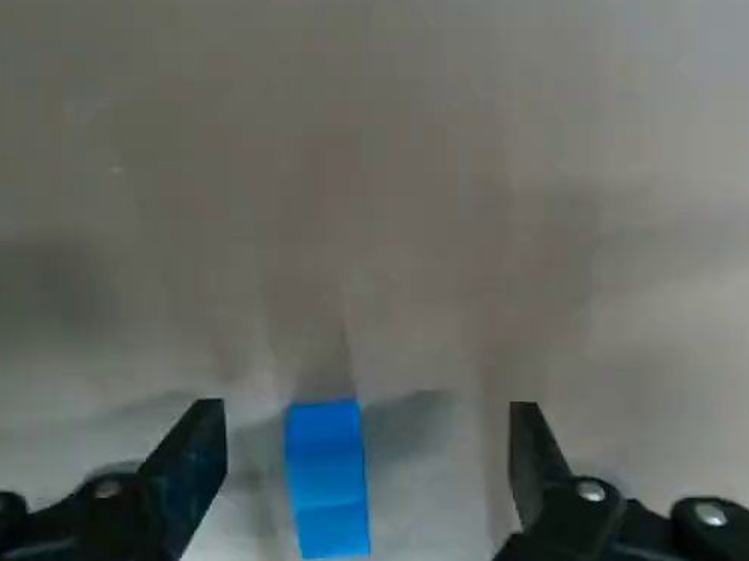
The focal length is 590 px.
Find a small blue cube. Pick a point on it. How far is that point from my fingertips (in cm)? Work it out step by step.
Where the fingertips would meet: at (370, 418), depth ≈ 15.6 cm
Small blue cube: at (324, 432), depth ≈ 15.3 cm
Ahead = object depth - fingertip depth = 15.3 - 15.6 = -0.3 cm
Right of the fingertips ≈ -1.2 cm
Down from the fingertips ≈ 0.3 cm
Straight-line distance = √(ahead² + right² + down²) = √((-0.3)² + (-1.2)² + 0.3²) = 1.3 cm
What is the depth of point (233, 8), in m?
0.125
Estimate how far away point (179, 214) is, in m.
0.141
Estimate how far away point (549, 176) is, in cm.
14.7
